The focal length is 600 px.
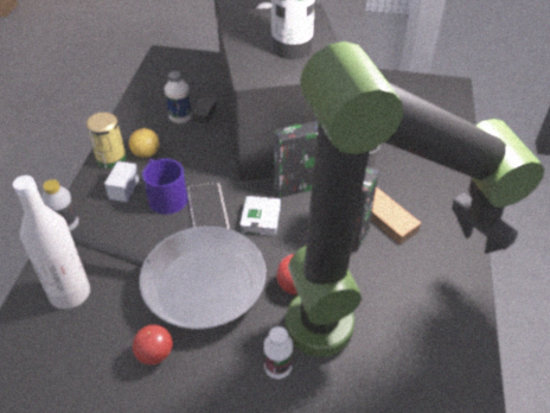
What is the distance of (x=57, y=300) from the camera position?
1150mm

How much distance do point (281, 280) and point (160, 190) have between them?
0.331m

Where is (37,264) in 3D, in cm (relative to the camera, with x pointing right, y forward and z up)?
(-41.4, 107.0, -10.0)

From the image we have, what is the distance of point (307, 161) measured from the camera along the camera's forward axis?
4.295 feet

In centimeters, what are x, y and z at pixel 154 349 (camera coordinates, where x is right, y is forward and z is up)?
(-20.6, 104.8, -24.5)

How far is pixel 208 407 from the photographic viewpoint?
103.3 centimetres

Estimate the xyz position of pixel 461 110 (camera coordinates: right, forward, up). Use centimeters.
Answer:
(50.0, 158.4, 25.5)

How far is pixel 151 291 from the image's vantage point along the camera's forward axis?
1169 millimetres

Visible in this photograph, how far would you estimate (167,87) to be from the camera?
1486 mm

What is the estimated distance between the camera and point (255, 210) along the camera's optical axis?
4.269ft

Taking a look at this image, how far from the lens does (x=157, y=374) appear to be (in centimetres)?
107.5

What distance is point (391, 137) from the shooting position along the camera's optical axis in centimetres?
77.5

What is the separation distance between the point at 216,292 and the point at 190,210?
232mm

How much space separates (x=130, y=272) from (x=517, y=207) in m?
1.555

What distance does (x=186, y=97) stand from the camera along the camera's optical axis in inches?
59.25

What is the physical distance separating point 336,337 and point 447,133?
1.469 feet

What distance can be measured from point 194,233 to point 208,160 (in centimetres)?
26.0
